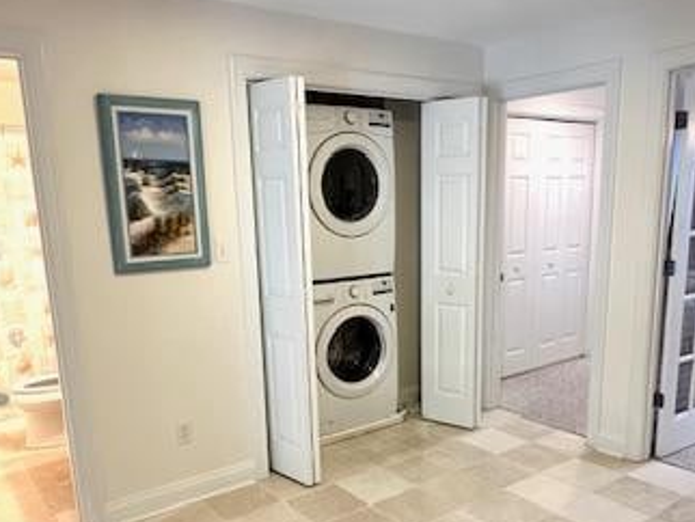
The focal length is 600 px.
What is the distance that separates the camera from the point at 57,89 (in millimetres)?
2456

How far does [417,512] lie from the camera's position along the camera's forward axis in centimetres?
264

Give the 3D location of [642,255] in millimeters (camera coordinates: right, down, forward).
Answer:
(1502, -16, 3023)

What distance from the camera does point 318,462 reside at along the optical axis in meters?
2.93

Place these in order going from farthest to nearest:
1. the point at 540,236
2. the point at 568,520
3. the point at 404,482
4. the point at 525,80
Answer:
the point at 540,236 > the point at 525,80 > the point at 404,482 > the point at 568,520

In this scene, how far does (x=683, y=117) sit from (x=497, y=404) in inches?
81.6

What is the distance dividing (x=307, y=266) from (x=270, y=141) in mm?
594

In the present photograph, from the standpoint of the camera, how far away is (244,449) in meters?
3.00

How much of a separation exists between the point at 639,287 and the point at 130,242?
8.09 ft

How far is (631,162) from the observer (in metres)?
3.05

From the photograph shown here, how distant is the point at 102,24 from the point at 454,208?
6.51ft

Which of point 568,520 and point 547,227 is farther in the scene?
point 547,227

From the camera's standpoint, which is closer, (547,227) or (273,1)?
(273,1)

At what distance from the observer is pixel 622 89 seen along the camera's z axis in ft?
10.0

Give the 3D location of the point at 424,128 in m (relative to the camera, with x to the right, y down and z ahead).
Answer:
(0.46, -0.76, 3.66)

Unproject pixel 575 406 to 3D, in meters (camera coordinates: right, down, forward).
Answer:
(1.57, 1.01, 3.98)

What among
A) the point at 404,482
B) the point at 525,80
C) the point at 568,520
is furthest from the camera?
the point at 525,80

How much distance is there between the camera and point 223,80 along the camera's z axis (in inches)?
112

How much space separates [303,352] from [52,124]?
139cm

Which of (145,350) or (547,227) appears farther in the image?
(547,227)

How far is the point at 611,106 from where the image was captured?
311 cm

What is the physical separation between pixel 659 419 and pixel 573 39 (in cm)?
206

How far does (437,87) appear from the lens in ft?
11.8
